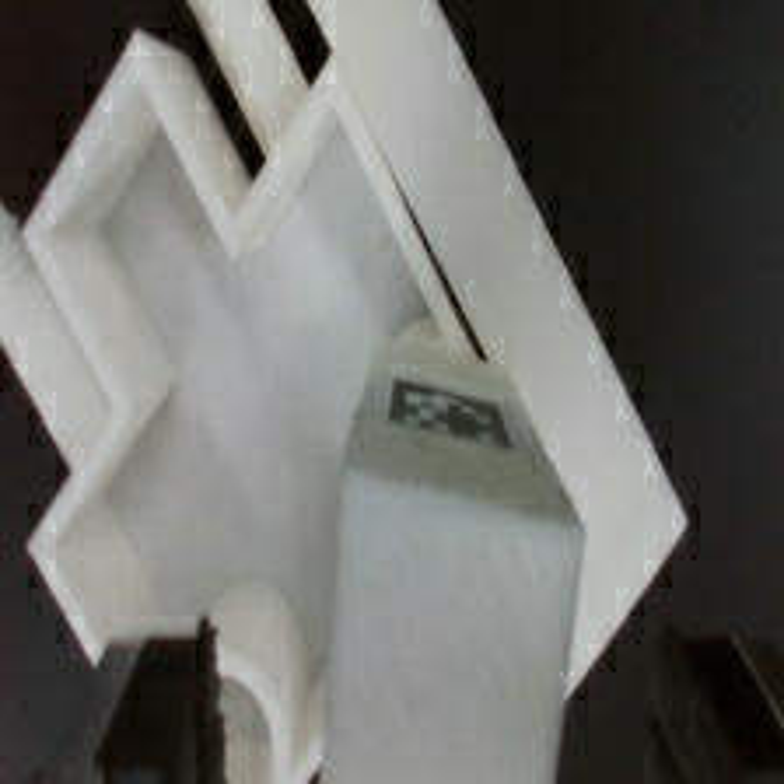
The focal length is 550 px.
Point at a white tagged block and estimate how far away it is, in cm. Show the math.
Pixel: (460, 544)
Opposite edges: (341, 561), (575, 577)
Span in the image = √((575 − 341)² + (577 − 561)²) = 235 px
Real span ≈ 2.8 cm
Depth = focal length × real span / span in the image = 550 × 2.8 / 235 = 6.6 cm
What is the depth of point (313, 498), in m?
0.161
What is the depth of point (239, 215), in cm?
12.7
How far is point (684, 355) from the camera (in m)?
0.154
